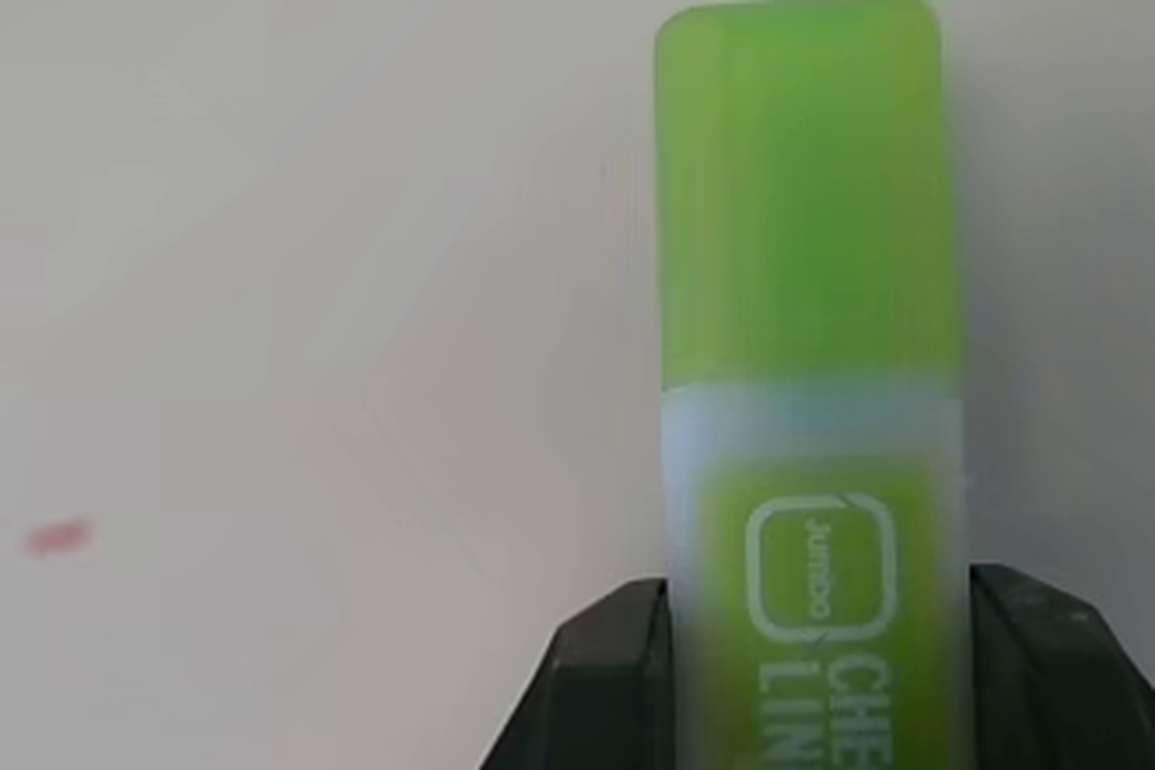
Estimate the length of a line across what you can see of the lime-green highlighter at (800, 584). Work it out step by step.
Physical span ≈ 2.3 cm
Edges: (674, 590), (961, 577)
Apparent span = √((961 − 674)² + (590 − 577)²) = 287 px
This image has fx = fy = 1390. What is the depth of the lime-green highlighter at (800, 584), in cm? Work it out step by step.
Distance from the camera = focal length × physical span ÷ apparent span = 1390 × 2.3 ÷ 287 = 11.1 cm
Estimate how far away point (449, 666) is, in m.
0.162
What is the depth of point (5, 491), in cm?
18.3
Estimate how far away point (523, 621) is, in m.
0.160
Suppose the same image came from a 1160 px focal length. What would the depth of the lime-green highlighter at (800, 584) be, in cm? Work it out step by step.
Distance from the camera = focal length × physical span ÷ apparent span = 1160 × 2.3 ÷ 287 = 9.3 cm
